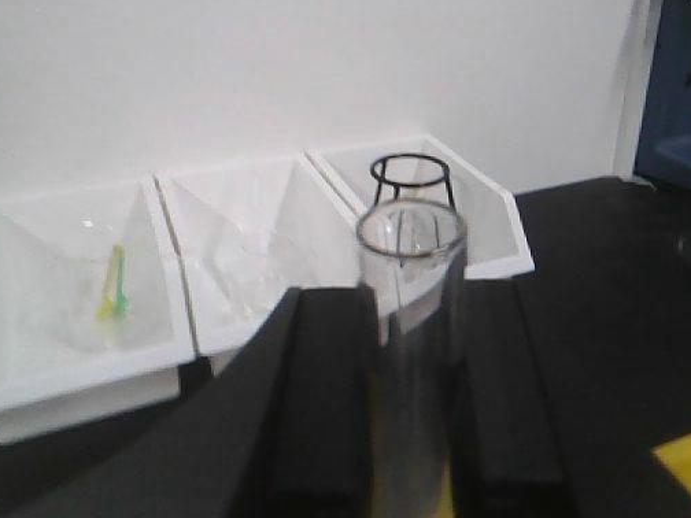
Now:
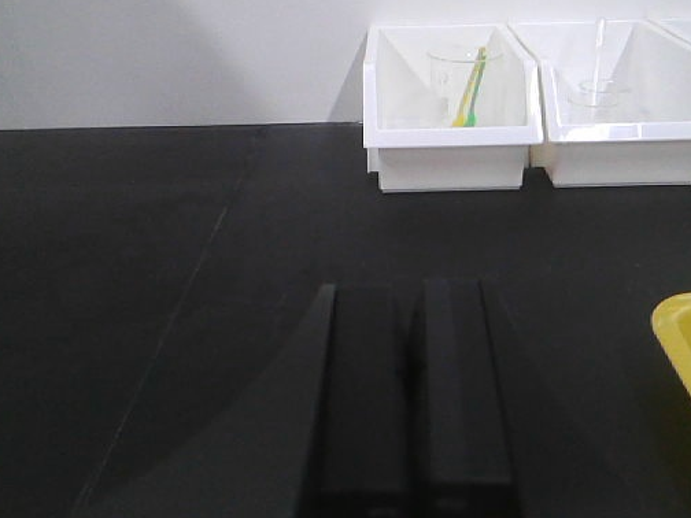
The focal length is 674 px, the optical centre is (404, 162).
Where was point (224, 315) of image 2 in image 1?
out of view
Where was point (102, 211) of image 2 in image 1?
out of view
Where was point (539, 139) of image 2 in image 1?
[189, 354]
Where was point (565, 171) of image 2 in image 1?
hidden
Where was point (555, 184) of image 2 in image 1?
hidden
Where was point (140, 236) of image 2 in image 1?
out of view
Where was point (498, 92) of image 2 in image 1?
[145, 279]
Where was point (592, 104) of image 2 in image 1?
[262, 244]
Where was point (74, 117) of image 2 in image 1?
out of view
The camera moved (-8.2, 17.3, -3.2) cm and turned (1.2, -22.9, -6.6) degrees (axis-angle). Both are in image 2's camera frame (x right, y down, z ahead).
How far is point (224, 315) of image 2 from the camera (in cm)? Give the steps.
Same point in image 1: out of view, so can't triangulate
Estimated depth ≈ 44.6 cm
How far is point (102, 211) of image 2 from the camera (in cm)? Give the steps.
Same point in image 1: out of view, so can't triangulate
Estimated depth ≈ 59.4 cm
